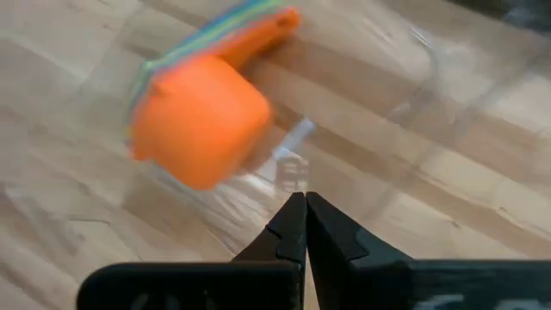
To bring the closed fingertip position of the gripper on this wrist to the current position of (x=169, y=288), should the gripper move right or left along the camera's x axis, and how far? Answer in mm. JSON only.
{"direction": "left", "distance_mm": 25}

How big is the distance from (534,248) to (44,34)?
1.502 feet

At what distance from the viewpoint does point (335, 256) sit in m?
0.065

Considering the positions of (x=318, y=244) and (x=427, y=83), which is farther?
(x=427, y=83)

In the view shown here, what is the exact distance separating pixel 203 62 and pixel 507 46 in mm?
213

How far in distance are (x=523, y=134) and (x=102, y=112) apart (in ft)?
1.145

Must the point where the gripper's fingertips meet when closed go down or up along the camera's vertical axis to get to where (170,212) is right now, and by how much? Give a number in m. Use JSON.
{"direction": "down", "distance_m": 0.032}

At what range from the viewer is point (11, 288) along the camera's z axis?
0.283 meters

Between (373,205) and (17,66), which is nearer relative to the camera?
(373,205)

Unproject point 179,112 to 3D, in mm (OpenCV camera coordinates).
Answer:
(-56, -24, 154)

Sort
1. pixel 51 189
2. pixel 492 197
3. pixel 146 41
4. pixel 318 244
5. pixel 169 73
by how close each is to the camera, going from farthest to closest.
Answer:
pixel 51 189 > pixel 146 41 > pixel 492 197 > pixel 169 73 > pixel 318 244

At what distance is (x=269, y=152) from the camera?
0.233 m

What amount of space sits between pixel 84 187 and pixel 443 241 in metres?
0.318

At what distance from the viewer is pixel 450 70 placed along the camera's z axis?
0.678 feet

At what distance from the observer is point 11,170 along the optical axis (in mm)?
280

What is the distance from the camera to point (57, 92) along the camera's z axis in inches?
10.56

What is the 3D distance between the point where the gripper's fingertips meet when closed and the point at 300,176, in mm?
120

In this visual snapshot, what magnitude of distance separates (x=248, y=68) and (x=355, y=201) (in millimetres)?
140

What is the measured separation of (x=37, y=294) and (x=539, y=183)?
45.2 cm

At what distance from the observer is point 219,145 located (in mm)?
158

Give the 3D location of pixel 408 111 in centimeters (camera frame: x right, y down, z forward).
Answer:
(9.8, -3.4, 21.3)

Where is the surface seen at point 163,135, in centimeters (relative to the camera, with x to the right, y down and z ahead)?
(-6.7, -1.2, 15.8)

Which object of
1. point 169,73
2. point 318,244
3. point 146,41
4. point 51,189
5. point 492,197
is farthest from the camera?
point 51,189

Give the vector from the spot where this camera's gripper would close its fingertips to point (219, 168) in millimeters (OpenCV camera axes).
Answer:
(-47, -11, 58)

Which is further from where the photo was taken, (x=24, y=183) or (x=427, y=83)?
(x=24, y=183)

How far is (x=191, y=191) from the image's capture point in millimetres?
247

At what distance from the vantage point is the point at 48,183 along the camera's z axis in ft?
0.894
